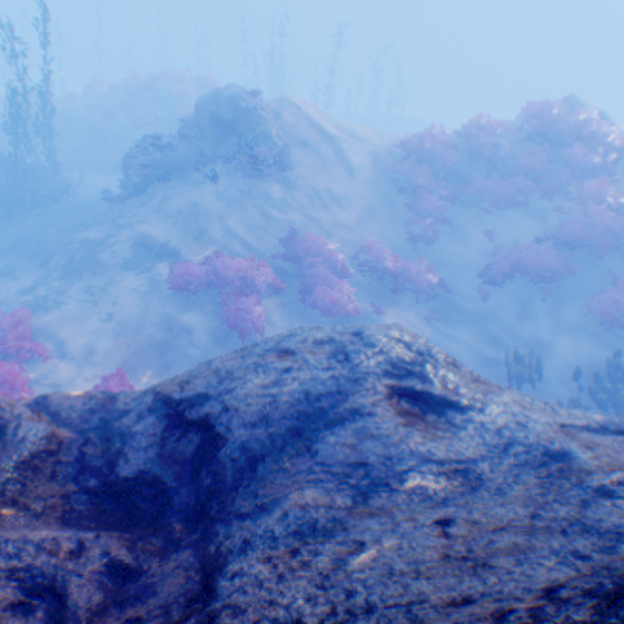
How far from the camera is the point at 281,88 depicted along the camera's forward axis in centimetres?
4205

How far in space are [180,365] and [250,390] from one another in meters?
7.61

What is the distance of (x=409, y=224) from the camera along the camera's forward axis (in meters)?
18.0

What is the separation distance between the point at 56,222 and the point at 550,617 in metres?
20.3

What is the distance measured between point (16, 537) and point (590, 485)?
396 centimetres

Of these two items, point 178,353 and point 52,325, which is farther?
point 52,325

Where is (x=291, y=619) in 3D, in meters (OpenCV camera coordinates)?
(-0.13, 1.61, 3.41)

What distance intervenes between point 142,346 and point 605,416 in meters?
9.27

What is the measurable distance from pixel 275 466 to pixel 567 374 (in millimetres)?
11268

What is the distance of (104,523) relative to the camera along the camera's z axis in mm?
4634

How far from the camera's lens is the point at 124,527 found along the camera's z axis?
15.0 feet

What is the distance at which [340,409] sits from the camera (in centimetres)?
532

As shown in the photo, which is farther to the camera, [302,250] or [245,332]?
[302,250]

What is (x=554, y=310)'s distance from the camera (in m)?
15.9

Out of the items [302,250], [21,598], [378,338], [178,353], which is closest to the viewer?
[21,598]

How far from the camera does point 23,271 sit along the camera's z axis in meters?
17.0

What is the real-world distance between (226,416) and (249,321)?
8.19m

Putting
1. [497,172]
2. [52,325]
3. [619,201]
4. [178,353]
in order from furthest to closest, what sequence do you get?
[497,172] > [619,201] > [52,325] > [178,353]

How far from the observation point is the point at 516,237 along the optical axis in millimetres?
17398

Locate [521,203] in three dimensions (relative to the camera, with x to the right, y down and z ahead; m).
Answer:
(5.98, -3.23, 18.16)

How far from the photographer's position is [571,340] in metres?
15.2

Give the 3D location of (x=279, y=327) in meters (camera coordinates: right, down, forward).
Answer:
(-0.79, 0.29, 13.88)
